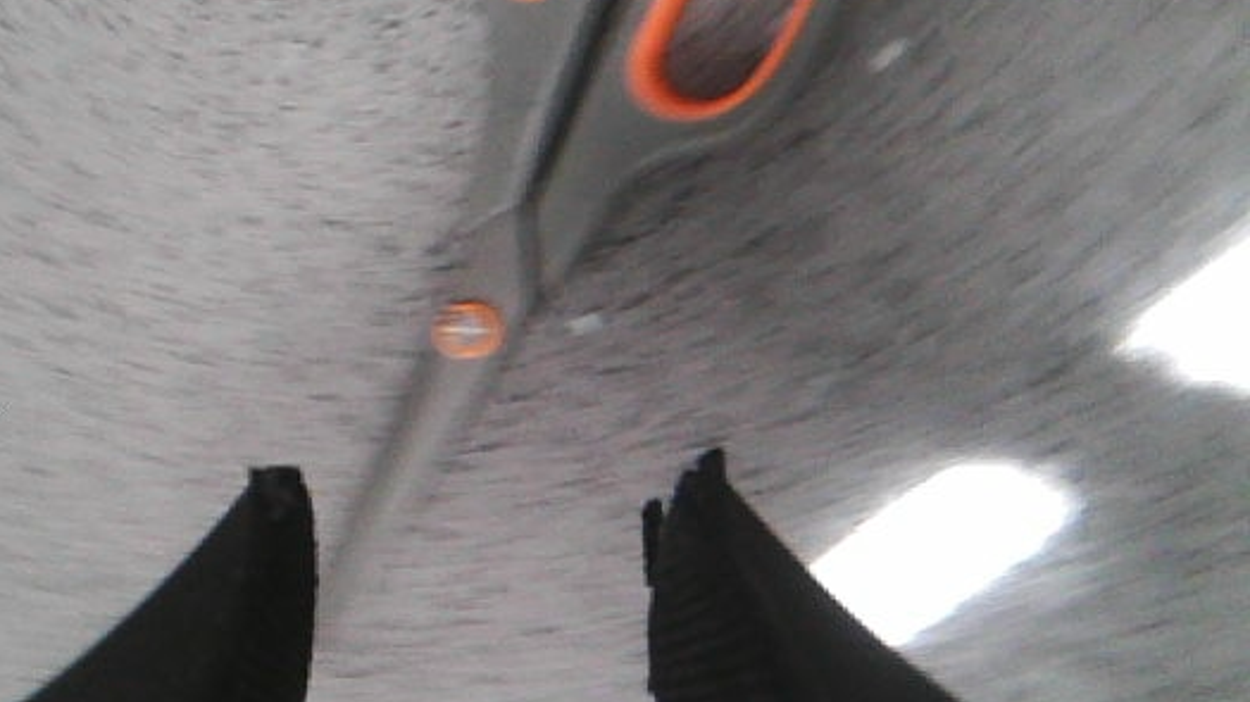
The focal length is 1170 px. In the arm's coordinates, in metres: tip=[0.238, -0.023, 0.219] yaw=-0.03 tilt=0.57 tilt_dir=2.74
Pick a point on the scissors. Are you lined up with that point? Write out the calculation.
Scissors: pixel (586, 101)
Spot straight below the gripper: (774, 342)
Gap right in the picture ≈ -0.036 m
Gap up in the picture ≈ 0.040 m
Picture right, in the arm's axes = (cos(yaw), sin(yaw)) = (cos(-0.03), sin(-0.03)) = (1.000, -0.030)
Picture up, in the arm's axes = (-sin(yaw), cos(yaw)) = (0.030, 1.000)
Move = gap right × picture right + gap up × picture up = -0.036 × (1.000, -0.030) + 0.040 × (0.030, 1.000) = (-0.035, 0.041) m
Target = tip + move = (0.238, -0.023) + (-0.035, 0.041) = (0.203, 0.018) m
Length of the move = √((-0.035)² + 0.041²) = 0.054 m
Lined up (within 0.02 m)? 0.054 ≥ 0.02, so no
